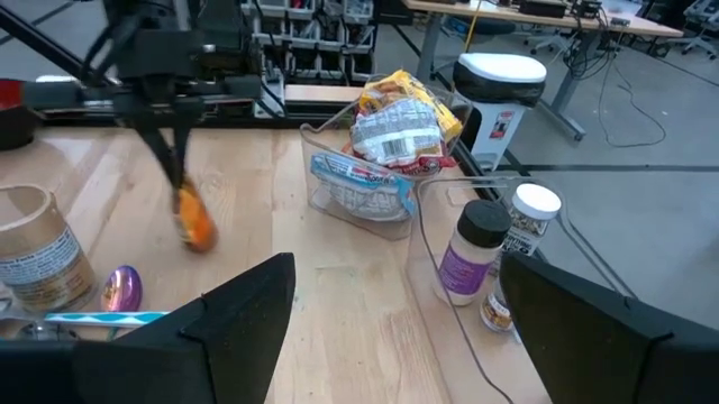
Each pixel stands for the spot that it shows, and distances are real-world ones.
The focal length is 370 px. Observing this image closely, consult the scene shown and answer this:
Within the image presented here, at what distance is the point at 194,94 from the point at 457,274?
30.2 cm

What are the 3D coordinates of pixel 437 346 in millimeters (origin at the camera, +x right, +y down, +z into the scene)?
(74, 139, 353)

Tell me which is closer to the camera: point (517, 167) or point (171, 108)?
point (171, 108)

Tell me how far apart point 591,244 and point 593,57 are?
154.3cm

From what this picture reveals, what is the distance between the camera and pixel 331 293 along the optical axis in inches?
15.18

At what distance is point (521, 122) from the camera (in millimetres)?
2777

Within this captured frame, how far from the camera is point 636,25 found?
224.3cm

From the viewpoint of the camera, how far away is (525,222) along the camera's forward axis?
0.369 metres

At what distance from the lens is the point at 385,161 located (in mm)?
439

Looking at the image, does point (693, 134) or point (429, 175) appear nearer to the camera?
point (429, 175)

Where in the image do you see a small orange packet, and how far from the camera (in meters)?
(193,228), 0.371 meters

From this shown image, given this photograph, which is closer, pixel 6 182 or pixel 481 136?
pixel 6 182

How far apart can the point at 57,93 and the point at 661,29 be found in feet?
9.978

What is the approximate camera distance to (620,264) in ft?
5.625

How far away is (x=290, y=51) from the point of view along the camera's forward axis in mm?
2120

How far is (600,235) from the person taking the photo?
1.867 metres

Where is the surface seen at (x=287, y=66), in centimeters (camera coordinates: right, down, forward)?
(-44.2, -81.5, 215.7)

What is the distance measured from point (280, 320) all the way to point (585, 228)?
85.25 inches
